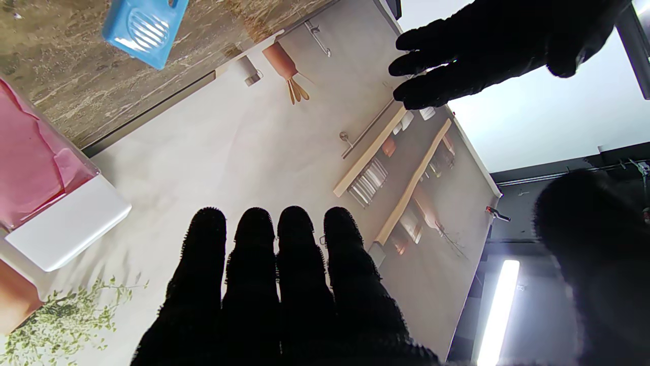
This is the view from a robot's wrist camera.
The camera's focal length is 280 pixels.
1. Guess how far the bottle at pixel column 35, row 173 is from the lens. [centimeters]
~16.3 centimeters
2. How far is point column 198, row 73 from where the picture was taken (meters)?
~0.524 meters
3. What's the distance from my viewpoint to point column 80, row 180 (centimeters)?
~17.5 centimeters
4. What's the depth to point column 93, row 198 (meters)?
~0.175 meters
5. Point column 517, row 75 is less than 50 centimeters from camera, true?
yes
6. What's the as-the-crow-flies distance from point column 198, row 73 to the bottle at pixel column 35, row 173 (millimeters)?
~415 millimeters
